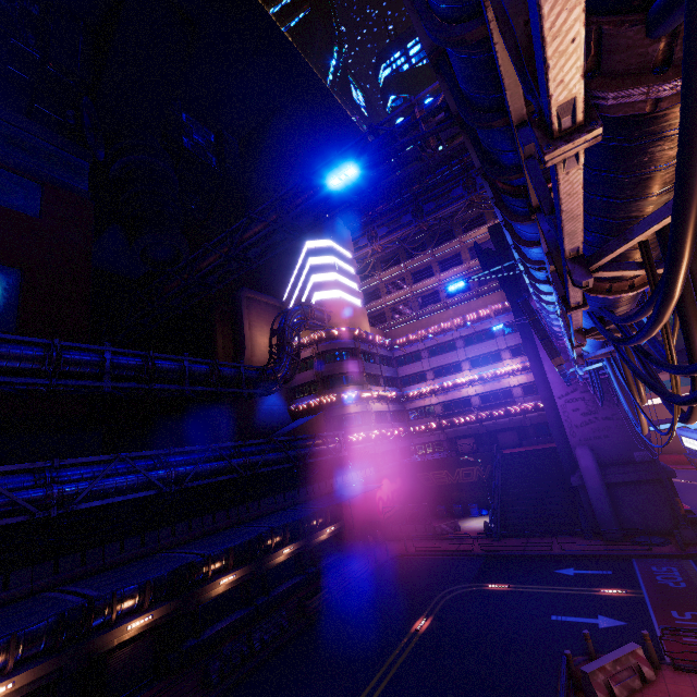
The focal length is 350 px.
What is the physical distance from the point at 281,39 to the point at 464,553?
3192 inches

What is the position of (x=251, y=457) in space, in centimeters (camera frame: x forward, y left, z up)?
(2298, 643, -722)

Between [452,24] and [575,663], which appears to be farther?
[575,663]

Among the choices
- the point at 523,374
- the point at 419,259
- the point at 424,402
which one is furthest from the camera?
the point at 419,259

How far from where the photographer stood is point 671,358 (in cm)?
512

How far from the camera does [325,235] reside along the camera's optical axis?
154 feet

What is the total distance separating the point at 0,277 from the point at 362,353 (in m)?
33.7

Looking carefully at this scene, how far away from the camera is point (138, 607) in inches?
680

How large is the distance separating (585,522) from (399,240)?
43.5 m

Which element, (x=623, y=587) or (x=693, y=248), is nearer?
(x=693, y=248)

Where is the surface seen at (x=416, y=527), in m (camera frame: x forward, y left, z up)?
(32.72, -6.39, -16.82)

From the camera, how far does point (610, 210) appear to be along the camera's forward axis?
3.97 metres

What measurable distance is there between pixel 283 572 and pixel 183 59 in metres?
66.9

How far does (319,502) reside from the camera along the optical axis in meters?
24.9

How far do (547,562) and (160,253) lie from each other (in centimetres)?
4521

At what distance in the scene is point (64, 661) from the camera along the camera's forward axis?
554 inches

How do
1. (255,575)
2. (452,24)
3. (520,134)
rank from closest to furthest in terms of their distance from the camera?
(452,24), (520,134), (255,575)

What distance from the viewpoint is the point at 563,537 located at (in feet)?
84.8

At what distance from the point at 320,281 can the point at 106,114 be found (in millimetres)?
36177

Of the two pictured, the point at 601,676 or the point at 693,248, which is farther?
the point at 601,676

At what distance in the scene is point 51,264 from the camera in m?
28.5

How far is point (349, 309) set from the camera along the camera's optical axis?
45094 millimetres

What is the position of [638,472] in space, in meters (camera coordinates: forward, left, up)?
(24.14, -20.10, -8.56)
